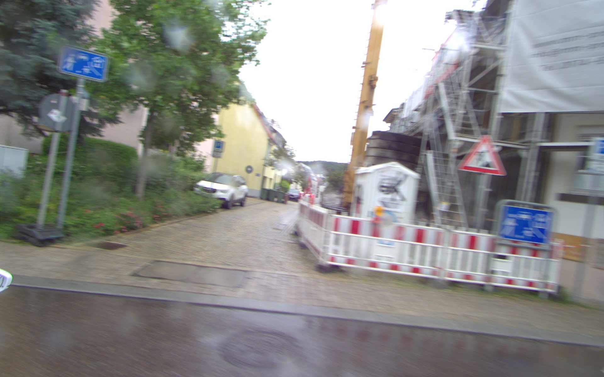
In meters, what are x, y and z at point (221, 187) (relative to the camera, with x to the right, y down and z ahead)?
(-3.70, -0.41, 14.05)

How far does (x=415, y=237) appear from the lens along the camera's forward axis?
18.7 ft

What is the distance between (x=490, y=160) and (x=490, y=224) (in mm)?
3585

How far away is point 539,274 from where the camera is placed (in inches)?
275

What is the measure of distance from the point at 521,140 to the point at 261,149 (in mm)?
25134

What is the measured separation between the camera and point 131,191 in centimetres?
993

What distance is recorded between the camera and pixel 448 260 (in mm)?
8743

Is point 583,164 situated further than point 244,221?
No

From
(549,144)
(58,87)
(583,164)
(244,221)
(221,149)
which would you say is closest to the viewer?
(549,144)

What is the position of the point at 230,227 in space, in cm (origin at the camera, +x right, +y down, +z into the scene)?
(-226, 93, 966)

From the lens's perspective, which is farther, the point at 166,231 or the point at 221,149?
the point at 221,149

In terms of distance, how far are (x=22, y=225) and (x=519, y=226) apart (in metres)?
8.92

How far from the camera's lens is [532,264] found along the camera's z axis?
7100 mm

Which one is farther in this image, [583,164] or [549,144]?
[583,164]

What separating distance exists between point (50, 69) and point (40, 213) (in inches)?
146

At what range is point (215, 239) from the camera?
7542 millimetres

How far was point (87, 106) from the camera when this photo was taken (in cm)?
1038

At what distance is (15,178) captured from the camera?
21.5ft

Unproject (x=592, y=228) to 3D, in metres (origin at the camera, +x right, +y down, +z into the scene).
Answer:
(5.75, 0.60, 6.17)

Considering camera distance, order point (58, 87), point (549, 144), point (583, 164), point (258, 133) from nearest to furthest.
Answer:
point (549, 144) < point (583, 164) < point (58, 87) < point (258, 133)

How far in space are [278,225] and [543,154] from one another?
28.0 ft

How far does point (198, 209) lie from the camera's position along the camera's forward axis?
424 inches

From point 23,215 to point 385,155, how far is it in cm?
913
